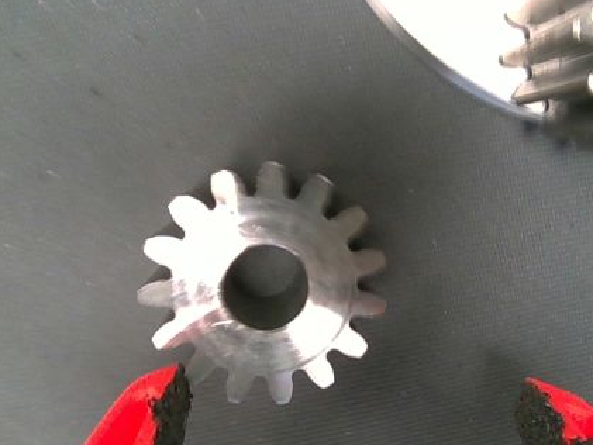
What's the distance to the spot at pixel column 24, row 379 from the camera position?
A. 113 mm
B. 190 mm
A. 113 mm

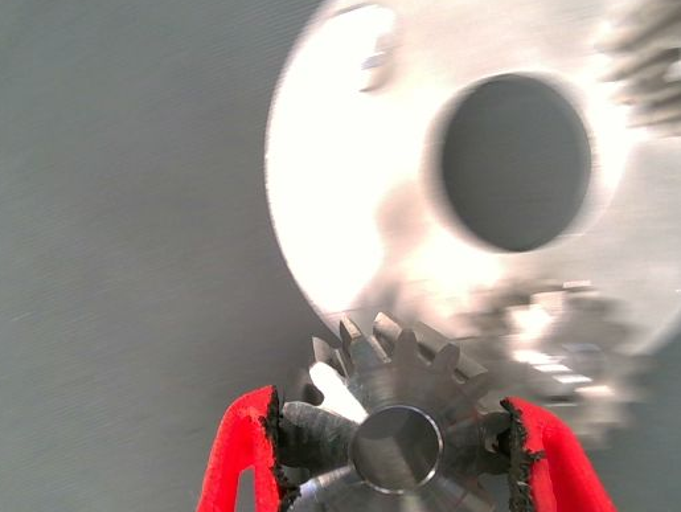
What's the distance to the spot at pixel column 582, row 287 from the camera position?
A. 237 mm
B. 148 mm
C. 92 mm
B. 148 mm

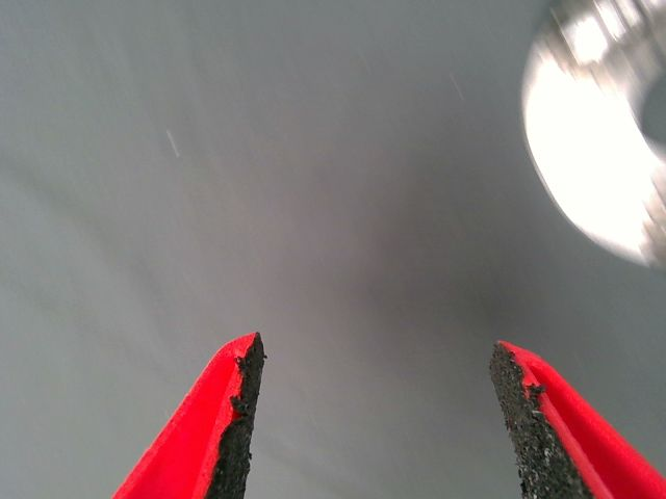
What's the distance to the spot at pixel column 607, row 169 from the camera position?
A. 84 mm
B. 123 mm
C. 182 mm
C. 182 mm

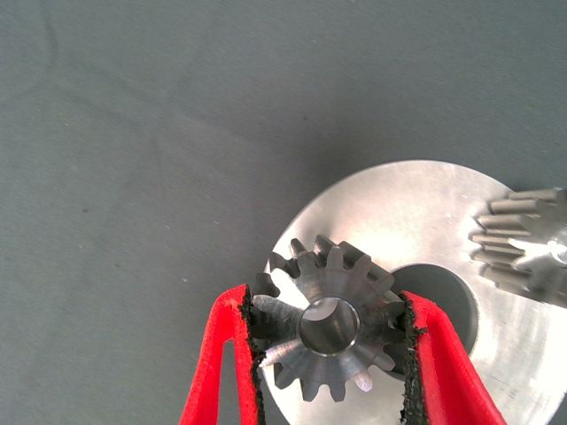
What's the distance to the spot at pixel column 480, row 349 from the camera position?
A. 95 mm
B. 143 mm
B. 143 mm

